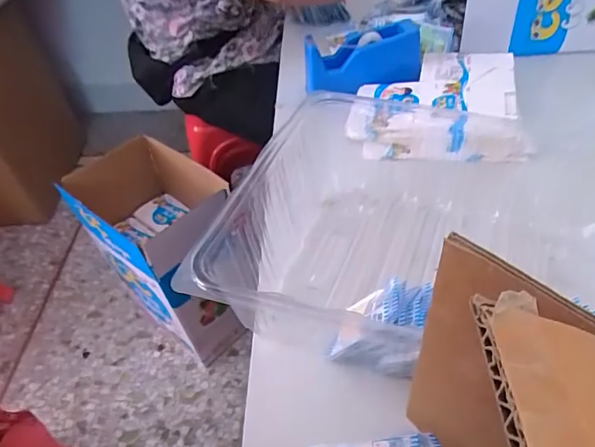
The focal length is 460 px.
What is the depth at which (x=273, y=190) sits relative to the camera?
0.549 m

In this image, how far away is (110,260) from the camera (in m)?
1.122

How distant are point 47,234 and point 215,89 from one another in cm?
95.3

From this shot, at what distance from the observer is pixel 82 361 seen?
1.298 m

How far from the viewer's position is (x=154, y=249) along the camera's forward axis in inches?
37.10

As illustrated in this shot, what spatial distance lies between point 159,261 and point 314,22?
2.027 feet

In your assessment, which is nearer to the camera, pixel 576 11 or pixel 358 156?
pixel 358 156

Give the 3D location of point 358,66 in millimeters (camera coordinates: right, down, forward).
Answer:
(114, -271, 848)

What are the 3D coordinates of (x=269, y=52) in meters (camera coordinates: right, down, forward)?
(-0.052, -0.362, 1.072)

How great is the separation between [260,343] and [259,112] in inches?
27.75

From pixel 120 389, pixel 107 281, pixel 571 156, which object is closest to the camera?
pixel 571 156

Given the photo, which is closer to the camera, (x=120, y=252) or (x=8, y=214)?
(x=120, y=252)

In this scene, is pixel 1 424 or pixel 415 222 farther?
pixel 415 222

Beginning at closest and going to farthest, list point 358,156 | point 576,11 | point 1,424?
point 1,424 → point 358,156 → point 576,11

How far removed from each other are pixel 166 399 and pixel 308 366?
0.828 metres

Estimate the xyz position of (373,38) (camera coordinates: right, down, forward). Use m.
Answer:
(0.135, -0.309, 0.821)

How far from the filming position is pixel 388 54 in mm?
828

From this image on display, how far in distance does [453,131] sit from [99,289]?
1182mm

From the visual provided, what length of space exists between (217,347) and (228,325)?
69mm

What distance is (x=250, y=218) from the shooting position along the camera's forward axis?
0.504m

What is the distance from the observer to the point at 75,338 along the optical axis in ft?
4.404

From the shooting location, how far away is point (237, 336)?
4.179ft

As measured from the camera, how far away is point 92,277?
1.508 metres
